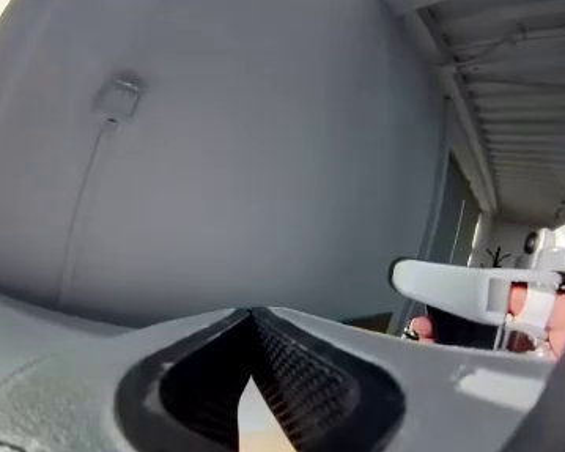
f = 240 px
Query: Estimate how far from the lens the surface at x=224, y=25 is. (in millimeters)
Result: 521mm.
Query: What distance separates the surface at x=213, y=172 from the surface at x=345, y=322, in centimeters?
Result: 94.3cm.
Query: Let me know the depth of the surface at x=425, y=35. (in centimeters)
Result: 108.2cm.
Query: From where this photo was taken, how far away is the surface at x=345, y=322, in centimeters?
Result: 113.2cm.
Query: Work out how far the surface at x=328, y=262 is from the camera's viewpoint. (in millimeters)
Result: 974mm.
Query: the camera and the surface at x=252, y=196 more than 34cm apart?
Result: Yes.
